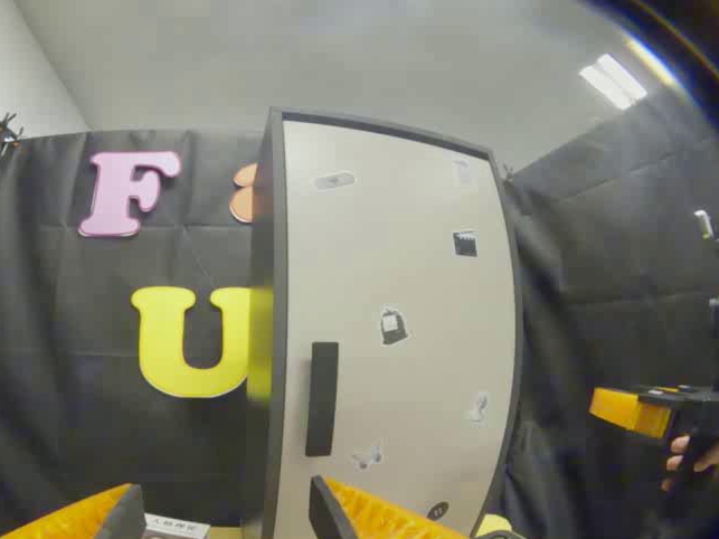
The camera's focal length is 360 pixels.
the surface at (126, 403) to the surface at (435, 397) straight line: 711 millimeters
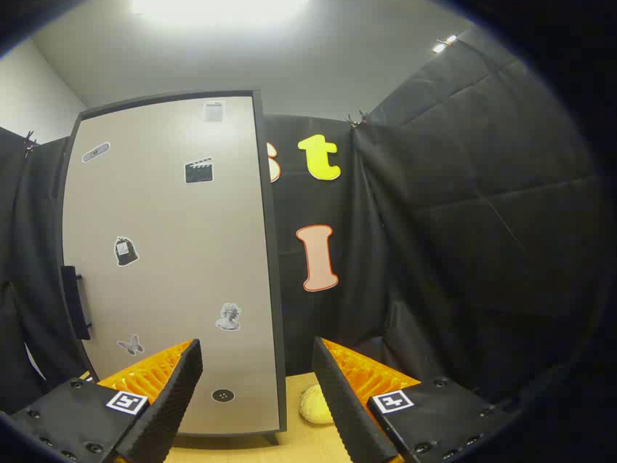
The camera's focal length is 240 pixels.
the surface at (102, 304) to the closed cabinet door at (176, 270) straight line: 164 millimeters
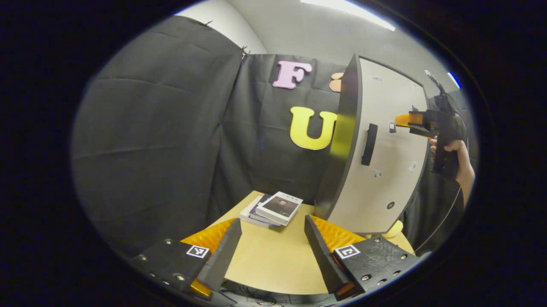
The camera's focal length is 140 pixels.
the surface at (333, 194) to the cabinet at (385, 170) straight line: 224 millimeters
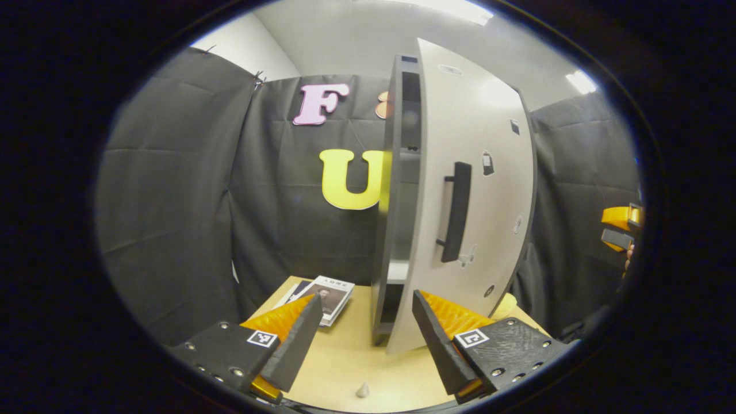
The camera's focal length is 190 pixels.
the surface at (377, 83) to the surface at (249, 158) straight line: 875 millimeters
